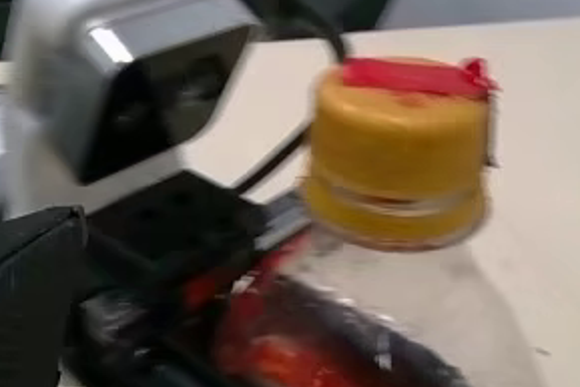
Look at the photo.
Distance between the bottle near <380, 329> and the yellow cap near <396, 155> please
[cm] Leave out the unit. 3.3
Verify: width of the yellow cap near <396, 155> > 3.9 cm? no
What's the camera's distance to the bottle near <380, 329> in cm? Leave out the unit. 13.5
